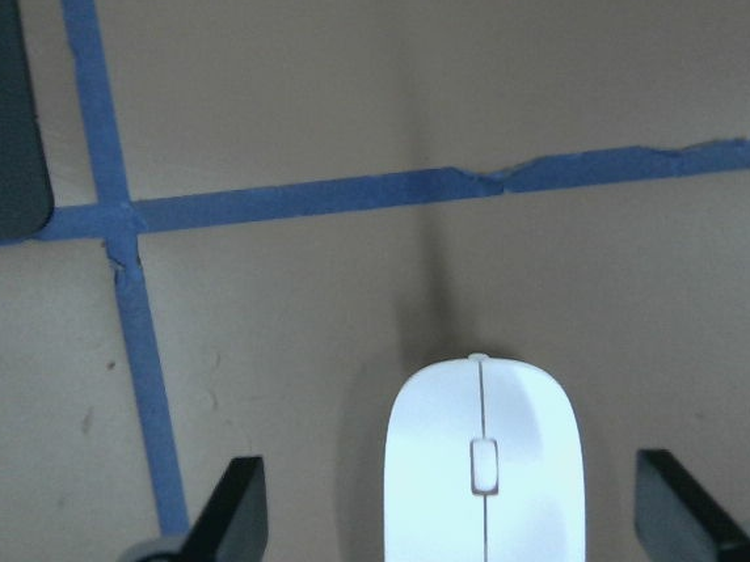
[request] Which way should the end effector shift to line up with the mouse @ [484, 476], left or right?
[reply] The mouse @ [484, 476]? right.
